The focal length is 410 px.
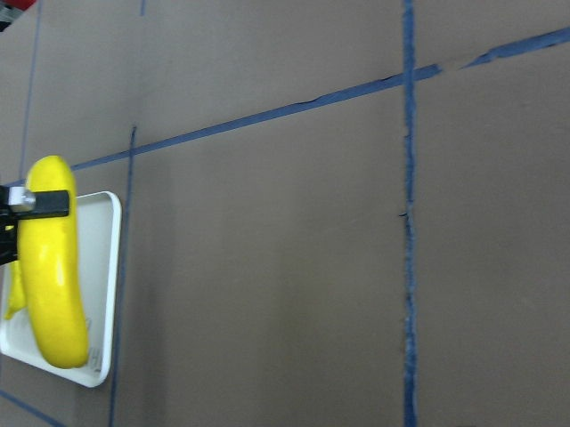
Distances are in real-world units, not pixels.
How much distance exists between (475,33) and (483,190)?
0.119 metres

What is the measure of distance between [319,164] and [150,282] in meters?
0.277

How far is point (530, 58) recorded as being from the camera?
0.281m

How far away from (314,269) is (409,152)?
0.426ft

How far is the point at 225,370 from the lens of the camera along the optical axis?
1.388ft

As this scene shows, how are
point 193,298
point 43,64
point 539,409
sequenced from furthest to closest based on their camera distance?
point 43,64 → point 193,298 → point 539,409

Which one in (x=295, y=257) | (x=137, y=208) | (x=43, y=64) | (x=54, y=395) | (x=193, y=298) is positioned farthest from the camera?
(x=43, y=64)

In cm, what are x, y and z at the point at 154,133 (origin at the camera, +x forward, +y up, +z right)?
(54.9, 10.5, -17.5)

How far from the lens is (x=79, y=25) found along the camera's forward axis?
73.7cm

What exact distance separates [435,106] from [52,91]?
0.739 meters

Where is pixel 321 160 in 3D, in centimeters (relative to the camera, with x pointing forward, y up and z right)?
(37.8, 4.7, 3.2)

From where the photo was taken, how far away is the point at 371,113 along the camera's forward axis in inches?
13.84

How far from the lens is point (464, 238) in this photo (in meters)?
0.295

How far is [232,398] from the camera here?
1.355 ft

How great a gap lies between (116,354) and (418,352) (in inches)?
16.25

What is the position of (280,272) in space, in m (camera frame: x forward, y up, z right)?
(0.394, -0.058, -0.006)

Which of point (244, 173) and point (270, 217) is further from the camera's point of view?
point (244, 173)

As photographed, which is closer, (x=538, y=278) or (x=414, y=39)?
(x=538, y=278)

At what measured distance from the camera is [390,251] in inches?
12.92

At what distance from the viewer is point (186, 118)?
1.675ft

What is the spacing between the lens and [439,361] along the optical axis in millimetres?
296

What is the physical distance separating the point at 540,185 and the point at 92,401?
1.957ft

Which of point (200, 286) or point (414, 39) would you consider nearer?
point (414, 39)
